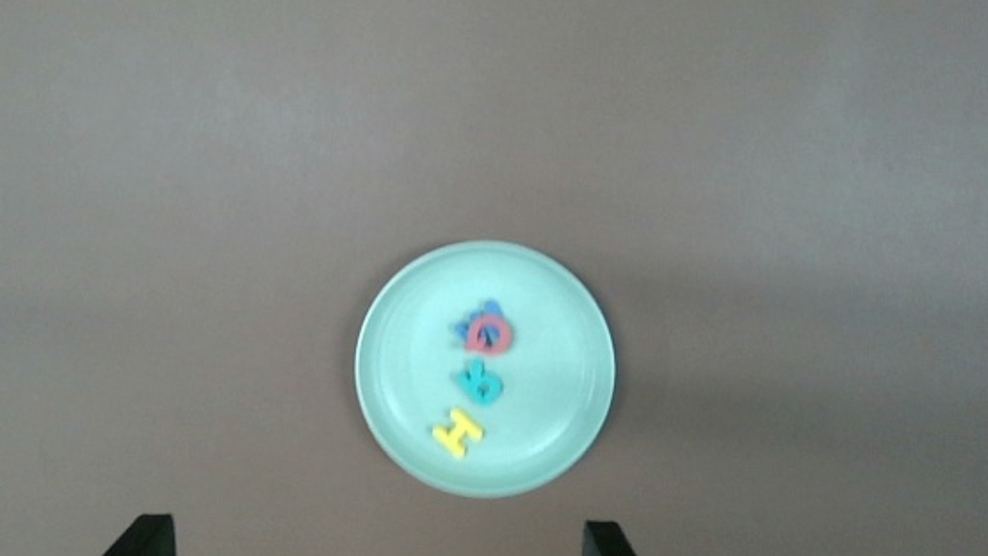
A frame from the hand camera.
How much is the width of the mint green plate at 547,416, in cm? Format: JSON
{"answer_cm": 20.0}
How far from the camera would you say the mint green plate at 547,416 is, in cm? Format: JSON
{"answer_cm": 55.4}
